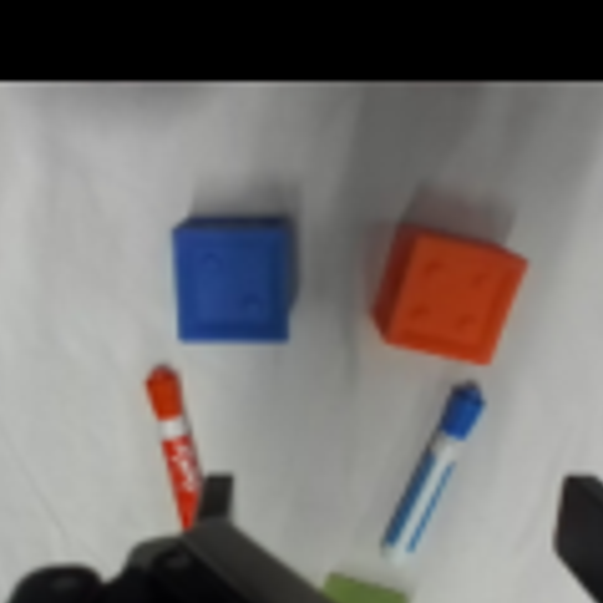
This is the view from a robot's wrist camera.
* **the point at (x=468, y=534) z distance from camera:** 39.0 cm
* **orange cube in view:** yep
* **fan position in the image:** not in this picture
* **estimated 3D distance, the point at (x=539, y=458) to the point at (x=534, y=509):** 3.7 cm
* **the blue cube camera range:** 29.3 cm
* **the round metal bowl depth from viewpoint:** no round metal bowl in this image
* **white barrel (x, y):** (x=433, y=473)
